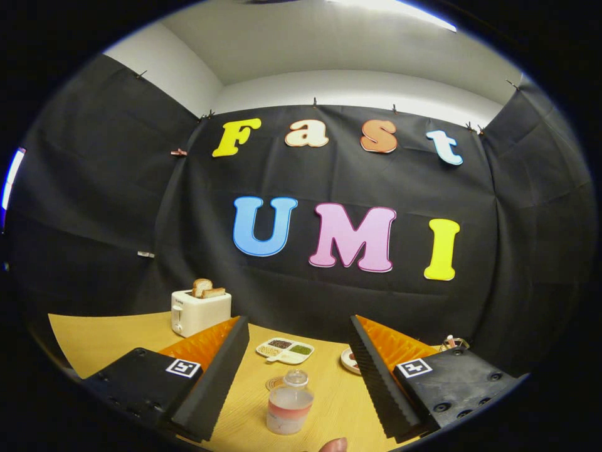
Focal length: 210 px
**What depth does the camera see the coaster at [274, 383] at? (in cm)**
29.6cm

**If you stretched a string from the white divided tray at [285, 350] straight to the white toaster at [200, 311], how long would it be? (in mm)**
287mm

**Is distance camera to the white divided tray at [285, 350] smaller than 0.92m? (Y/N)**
Y

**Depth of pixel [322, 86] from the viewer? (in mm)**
1209mm

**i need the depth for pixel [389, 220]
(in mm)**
806mm

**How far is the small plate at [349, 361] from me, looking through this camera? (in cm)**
41.9cm

